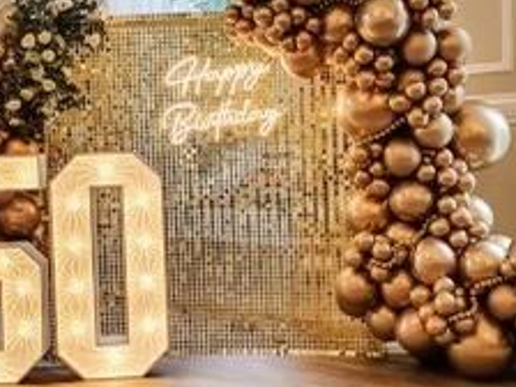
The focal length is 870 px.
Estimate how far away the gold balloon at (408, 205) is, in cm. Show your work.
Opposite edges: (388, 201), (434, 201)
Actual size: about 17.1 cm
Apparent size = 434 - 388 = 46 px
Distance from the camera = focal length * actual size / apparent size = 870 * 17.1 / 46 = 323.4 cm
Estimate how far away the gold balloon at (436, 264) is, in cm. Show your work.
Opposite edges: (430, 236), (430, 286)
Actual size: about 17.7 cm
Apparent size = 286 - 236 = 50 px
Distance from the camera = focal length * actual size / apparent size = 870 * 17.7 / 50 = 308.0 cm
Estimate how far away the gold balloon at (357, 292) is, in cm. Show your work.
Opposite edges: (352, 268), (352, 318)
Actual size: about 19.3 cm
Apparent size = 318 - 268 = 50 px
Distance from the camera = focal length * actual size / apparent size = 870 * 19.3 / 50 = 335.8 cm
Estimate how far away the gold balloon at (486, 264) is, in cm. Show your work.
Opposite edges: (460, 260), (503, 260)
Actual size: about 15.4 cm
Apparent size = 503 - 460 = 43 px
Distance from the camera = focal length * actual size / apparent size = 870 * 15.4 / 43 = 311.6 cm
